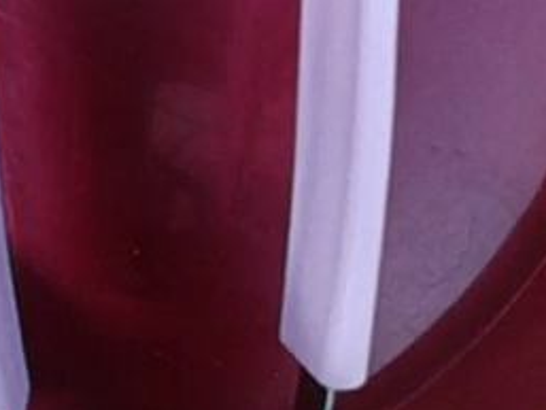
Can you tell me which is farther away, the point at (3, 364) or the point at (442, 236)? Answer: point at (442, 236)
Say the depth of the point at (523, 90). In millimetres, please. Just the number. Answer: 124
Not the pixel distance, the real one: how far is the point at (45, 52) from the point at (379, 319), in millimetres? Just the number. Answer: 72
Which is farther away in this picture, the point at (379, 319) or the point at (43, 120)? Answer: point at (379, 319)
What's the distance from my viewpoint to the point at (45, 52), in millimetres? Just the number. Answer: 102
Tell me the distance from the camera to the point at (100, 115). In millimetres, please. Just the number. Answer: 106
